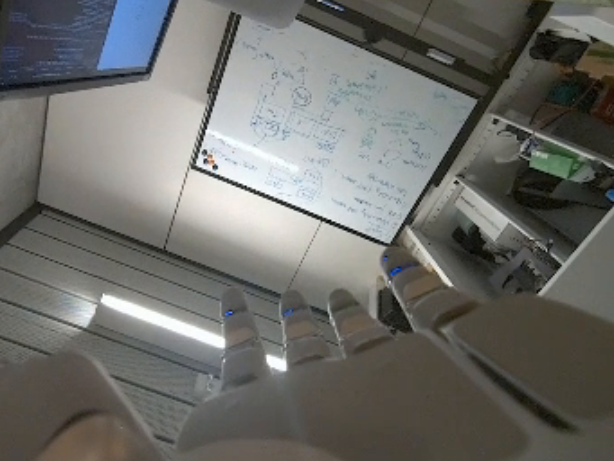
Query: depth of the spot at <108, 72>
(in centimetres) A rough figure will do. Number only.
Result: 84
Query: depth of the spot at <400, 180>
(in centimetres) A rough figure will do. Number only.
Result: 222
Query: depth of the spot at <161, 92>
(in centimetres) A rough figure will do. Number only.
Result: 215
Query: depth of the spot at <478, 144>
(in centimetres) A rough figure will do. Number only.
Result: 224
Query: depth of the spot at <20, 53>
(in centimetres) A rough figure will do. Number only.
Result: 54
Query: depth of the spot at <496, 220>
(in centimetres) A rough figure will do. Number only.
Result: 204
